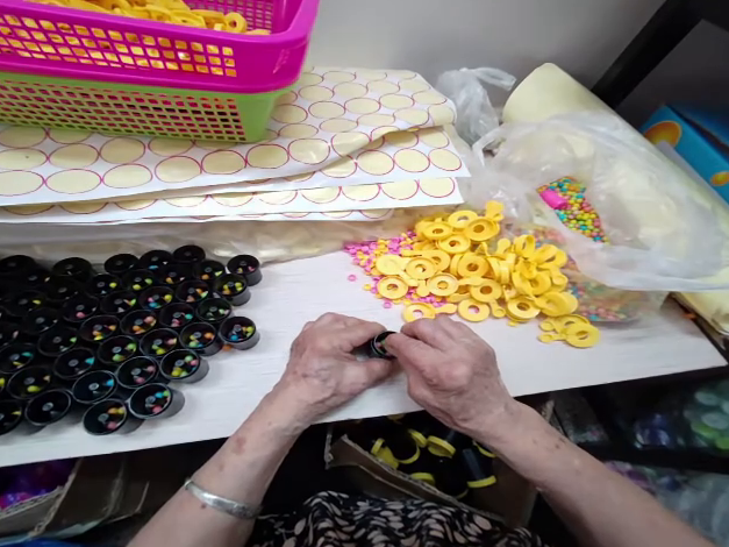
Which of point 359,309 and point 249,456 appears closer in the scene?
point 249,456

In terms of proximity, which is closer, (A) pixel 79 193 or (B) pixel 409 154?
(A) pixel 79 193

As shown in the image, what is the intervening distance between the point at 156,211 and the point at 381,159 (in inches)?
9.45

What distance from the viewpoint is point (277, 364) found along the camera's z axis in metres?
0.353

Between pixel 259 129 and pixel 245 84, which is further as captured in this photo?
pixel 259 129

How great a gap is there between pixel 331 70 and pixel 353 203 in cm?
27.5

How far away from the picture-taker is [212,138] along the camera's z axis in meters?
0.340

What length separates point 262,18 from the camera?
1.260 ft

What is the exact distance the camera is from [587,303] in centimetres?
40.6

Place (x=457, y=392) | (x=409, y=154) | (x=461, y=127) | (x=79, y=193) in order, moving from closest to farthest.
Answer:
(x=457, y=392)
(x=79, y=193)
(x=409, y=154)
(x=461, y=127)

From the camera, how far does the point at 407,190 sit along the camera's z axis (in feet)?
1.309

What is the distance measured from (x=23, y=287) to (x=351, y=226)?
32.6cm

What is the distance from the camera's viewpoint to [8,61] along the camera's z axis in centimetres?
23.6

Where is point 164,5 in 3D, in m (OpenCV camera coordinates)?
(-0.205, -0.364, 0.339)

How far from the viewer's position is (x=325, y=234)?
0.406m

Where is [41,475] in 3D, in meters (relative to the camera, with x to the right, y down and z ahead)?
(-0.360, 0.297, 0.406)

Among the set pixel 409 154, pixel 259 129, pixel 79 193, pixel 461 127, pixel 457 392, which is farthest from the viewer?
pixel 461 127

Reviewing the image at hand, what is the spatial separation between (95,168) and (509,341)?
45.8 centimetres

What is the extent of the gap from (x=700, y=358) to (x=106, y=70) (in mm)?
648

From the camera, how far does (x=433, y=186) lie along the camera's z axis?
1.339 ft

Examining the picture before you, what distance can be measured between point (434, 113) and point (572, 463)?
1.447 ft

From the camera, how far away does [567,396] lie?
2.910 feet

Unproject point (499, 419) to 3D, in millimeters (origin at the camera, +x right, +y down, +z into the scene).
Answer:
(93, 135, 278)
